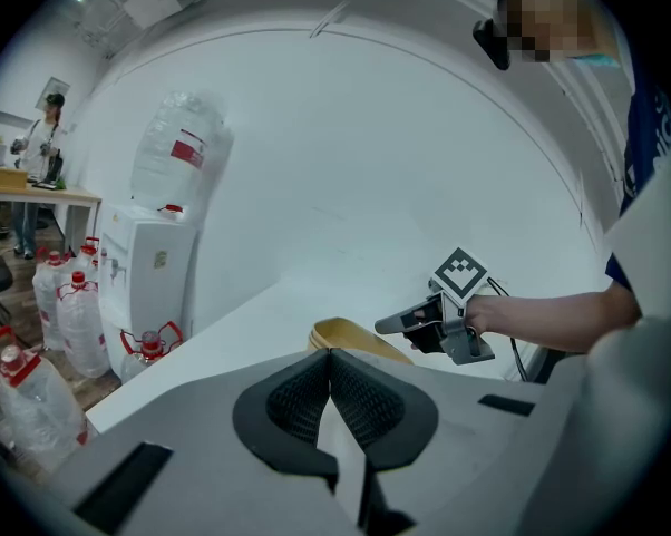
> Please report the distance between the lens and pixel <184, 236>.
538 mm.
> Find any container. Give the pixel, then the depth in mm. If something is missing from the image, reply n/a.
<348, 332>, 307 mm
